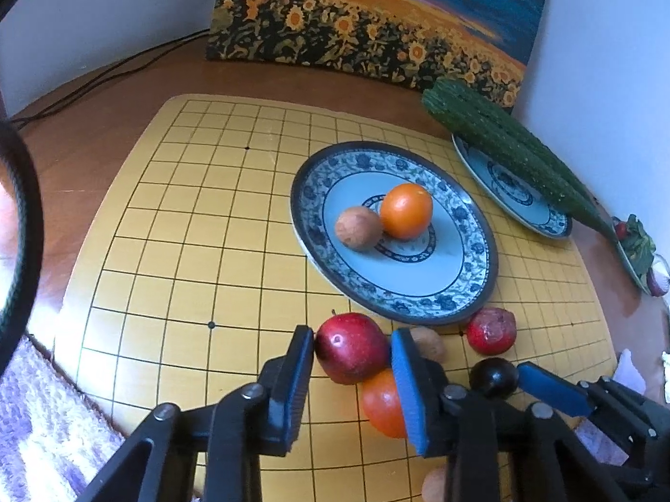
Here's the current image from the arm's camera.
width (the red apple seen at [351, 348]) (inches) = 1
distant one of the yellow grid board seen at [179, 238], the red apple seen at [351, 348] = yellow grid board
